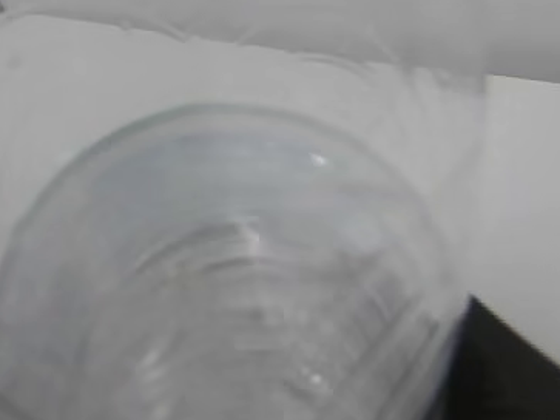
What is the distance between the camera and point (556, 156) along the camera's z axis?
0.957ft

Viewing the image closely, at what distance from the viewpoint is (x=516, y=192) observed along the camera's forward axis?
27.9cm

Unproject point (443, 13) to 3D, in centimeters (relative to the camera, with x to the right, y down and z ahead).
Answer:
(7.5, -9.0, 34.6)

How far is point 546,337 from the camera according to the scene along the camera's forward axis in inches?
9.02

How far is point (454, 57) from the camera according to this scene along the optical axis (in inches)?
13.96

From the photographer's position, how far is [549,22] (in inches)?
13.01

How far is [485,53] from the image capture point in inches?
13.85

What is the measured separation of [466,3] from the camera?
340 millimetres

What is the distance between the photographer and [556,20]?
0.329 meters

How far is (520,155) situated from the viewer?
0.969 ft
